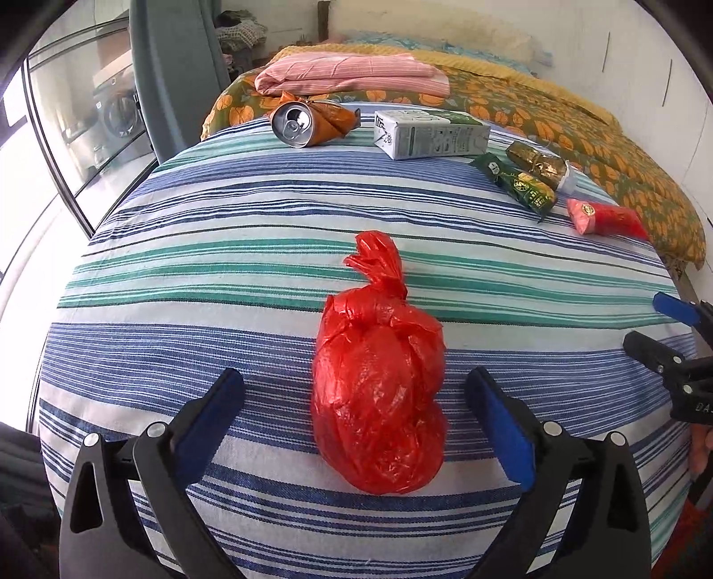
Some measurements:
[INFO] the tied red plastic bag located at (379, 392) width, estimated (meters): 0.05
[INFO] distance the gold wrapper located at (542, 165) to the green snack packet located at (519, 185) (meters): 0.08
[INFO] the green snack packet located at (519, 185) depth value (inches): 7
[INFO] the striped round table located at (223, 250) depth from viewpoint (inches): 6
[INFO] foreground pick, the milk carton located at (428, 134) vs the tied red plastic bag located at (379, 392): tied red plastic bag
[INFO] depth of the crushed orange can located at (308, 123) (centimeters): 22
